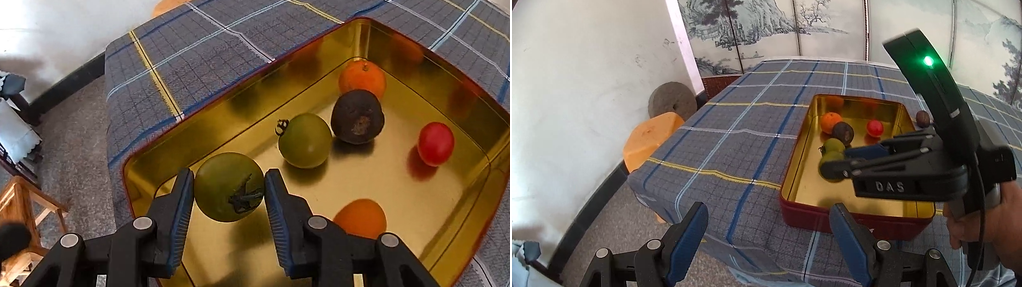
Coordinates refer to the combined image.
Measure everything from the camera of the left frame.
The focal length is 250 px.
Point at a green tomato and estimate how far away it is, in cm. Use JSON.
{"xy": [227, 187], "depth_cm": 11.0}
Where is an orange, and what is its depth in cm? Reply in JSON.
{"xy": [362, 79], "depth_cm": 16.7}
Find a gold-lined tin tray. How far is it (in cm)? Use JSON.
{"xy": [359, 39], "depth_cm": 19.8}
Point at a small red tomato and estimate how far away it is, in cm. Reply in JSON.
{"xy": [435, 142], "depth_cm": 12.4}
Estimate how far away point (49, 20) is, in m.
1.19
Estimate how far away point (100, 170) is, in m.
1.05
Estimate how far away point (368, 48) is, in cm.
20.0
